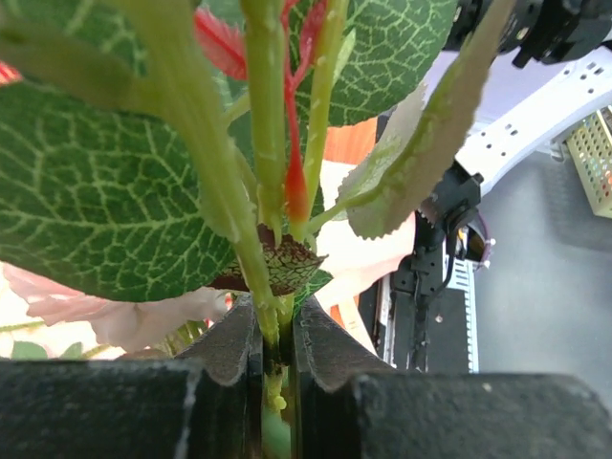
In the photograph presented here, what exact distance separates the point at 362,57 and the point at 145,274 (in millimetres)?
70

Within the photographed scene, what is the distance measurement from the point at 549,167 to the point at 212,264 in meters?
0.812

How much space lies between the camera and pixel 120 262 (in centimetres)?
7.5

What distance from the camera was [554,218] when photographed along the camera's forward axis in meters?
0.690

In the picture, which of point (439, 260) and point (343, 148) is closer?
point (439, 260)

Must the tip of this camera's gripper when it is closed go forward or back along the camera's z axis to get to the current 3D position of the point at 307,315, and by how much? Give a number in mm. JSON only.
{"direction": "back", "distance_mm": 46}

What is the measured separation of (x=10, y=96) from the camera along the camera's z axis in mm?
52

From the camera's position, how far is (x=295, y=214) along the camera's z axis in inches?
3.67

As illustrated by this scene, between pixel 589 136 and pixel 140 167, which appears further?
pixel 589 136

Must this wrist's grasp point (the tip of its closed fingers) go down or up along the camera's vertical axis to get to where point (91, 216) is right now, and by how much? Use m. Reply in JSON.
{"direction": "up", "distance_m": 0.021}

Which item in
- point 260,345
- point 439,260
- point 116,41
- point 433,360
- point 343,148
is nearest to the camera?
point 116,41

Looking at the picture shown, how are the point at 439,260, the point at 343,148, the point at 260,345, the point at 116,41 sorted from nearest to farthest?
1. the point at 116,41
2. the point at 260,345
3. the point at 439,260
4. the point at 343,148

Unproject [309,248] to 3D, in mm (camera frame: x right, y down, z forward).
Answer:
(1, 5, 102)

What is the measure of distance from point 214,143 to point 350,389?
0.043 meters

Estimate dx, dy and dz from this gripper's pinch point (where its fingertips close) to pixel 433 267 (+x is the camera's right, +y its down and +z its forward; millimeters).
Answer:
(187, 34, 439)

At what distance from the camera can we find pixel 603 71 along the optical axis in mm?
461

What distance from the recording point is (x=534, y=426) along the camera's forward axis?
0.032 meters

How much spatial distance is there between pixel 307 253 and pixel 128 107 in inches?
2.12

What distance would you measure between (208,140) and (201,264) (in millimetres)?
32

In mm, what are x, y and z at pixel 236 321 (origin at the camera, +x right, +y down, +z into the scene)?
(-16, 22, 96)

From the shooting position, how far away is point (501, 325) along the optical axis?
1.854 ft

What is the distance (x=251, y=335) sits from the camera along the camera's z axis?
3.55 inches

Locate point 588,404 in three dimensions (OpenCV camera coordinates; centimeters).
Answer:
(2.2, 1.4, 3.3)

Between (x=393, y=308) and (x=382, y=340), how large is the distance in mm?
49

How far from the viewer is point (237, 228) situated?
0.078 m

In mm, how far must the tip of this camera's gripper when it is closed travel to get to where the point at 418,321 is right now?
436

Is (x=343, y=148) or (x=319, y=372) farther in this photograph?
(x=343, y=148)
